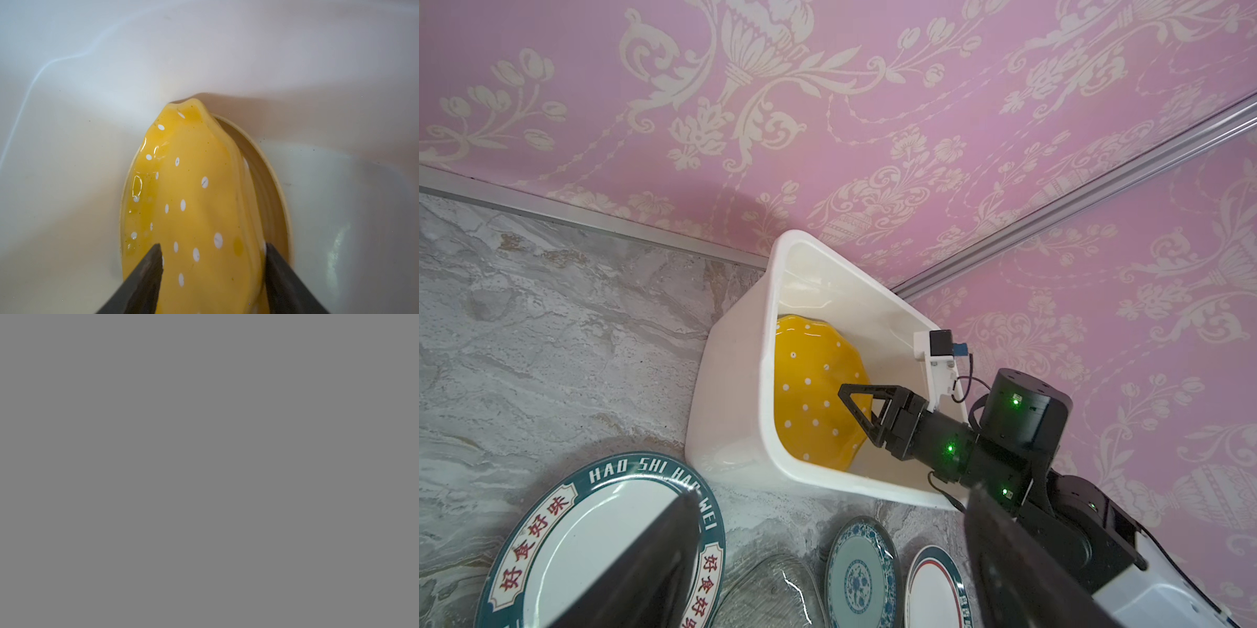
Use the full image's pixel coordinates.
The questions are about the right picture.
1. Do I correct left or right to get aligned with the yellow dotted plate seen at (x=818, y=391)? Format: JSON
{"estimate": "left"}
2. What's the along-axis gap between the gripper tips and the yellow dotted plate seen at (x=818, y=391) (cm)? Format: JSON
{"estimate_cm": 31.2}
